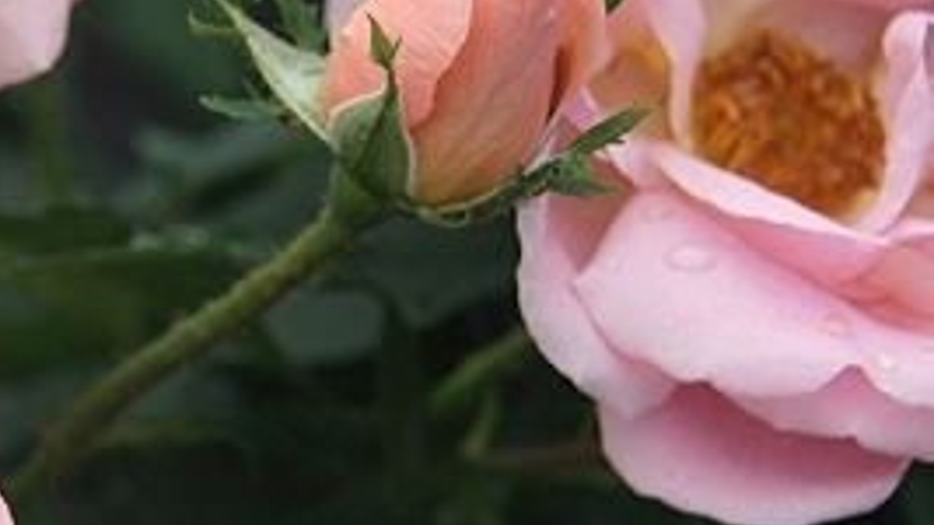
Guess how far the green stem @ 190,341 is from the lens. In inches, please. approx. 16.7 inches
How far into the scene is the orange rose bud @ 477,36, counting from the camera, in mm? approx. 389 millimetres
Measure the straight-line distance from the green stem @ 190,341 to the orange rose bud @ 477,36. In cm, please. approx. 5.0 centimetres
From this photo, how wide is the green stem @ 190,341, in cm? approx. 0.4 centimetres
